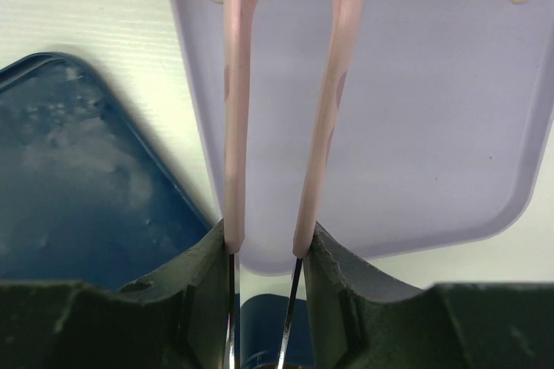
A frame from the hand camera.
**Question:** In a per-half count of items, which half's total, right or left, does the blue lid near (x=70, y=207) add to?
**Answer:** left

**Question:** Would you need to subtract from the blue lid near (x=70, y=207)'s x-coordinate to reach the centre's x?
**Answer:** no

